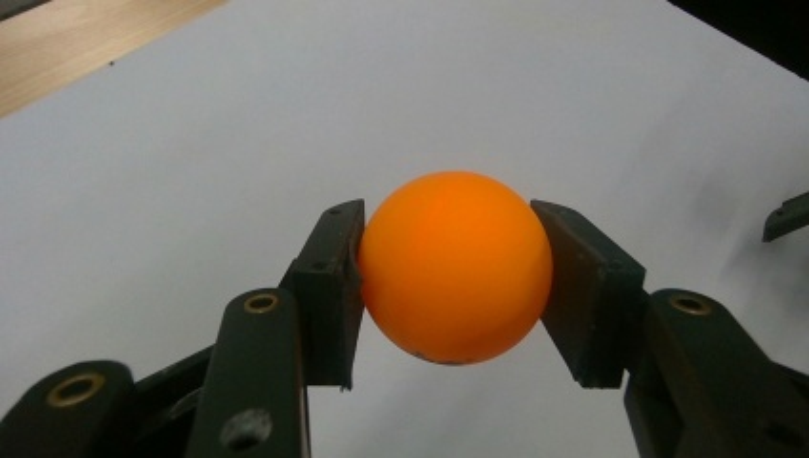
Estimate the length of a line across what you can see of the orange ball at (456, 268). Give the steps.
True size: about 4.0 cm
Opposite edges: (361, 268), (550, 268)
Size in pixels = 550 - 361 = 189 px
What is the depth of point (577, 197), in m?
0.273
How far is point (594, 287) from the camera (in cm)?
7.7
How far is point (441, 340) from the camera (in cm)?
8.2
